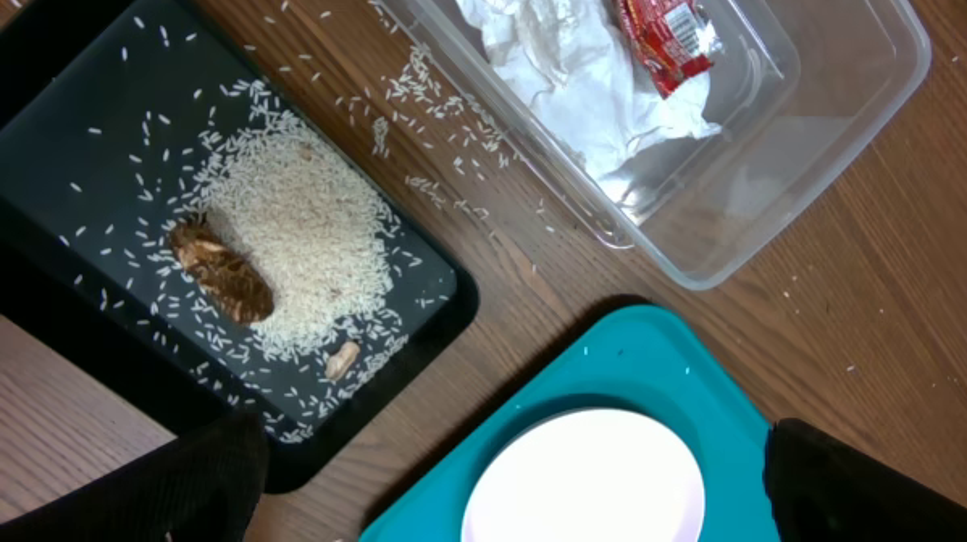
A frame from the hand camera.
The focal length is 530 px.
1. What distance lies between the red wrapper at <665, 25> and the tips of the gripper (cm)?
29.2 cm
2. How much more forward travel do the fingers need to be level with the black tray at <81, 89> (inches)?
8.7 in
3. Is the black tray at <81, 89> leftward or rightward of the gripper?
left
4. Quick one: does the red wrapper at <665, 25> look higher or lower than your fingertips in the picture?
higher
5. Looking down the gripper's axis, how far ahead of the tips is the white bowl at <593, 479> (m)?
0.208 m
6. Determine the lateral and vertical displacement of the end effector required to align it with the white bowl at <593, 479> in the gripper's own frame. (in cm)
5.5 cm right; 25.3 cm down
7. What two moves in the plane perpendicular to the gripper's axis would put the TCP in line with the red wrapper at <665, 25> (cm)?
8.7 cm right; 5.8 cm up
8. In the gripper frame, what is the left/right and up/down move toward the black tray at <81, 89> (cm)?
23.8 cm left; 2.9 cm up
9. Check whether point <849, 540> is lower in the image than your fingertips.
yes
